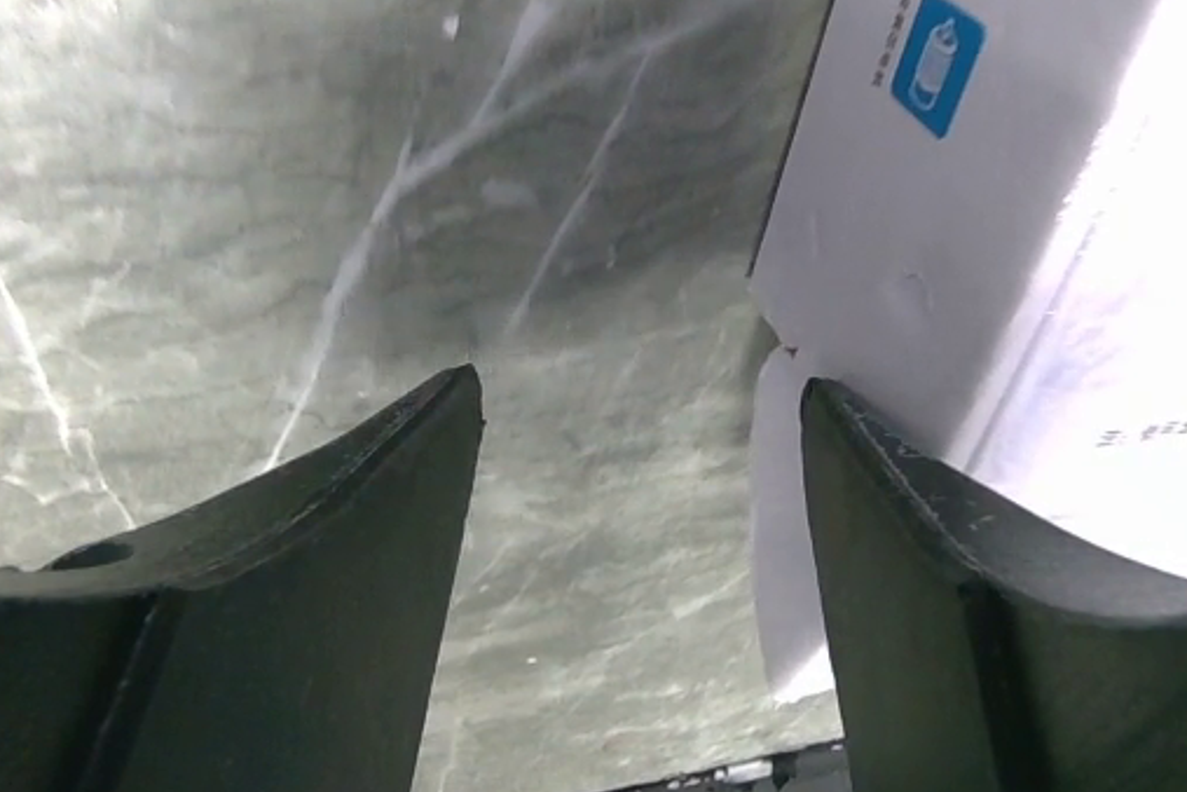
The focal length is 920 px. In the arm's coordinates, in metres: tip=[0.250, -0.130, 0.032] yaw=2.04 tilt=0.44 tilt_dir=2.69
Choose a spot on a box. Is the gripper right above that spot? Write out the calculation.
Box: at (1096, 226)
Spot straight below the gripper: (597, 305)
Error right in the image ≈ 0.045 m
Error up in the image ≈ 0.046 m
Image right, in the arm's axes = (cos(yaw), sin(yaw)) = (cos(2.04), sin(2.04)) = (-0.452, 0.892)
Image up, in the arm's axes = (-sin(yaw), cos(yaw)) = (-0.892, -0.452)
Move = error right × image right + error up × image up = 0.045 × (-0.452, 0.892) + 0.046 × (-0.892, -0.452) = (-0.061, 0.019) m
New position = tip + move = (0.250, -0.130) + (-0.061, 0.019) = (0.189, -0.111) m
Distance to move = √((-0.061)² + 0.019²) = 0.064 m
Lined up (within 0.02 m)? 0.064 ≥ 0.02, so no
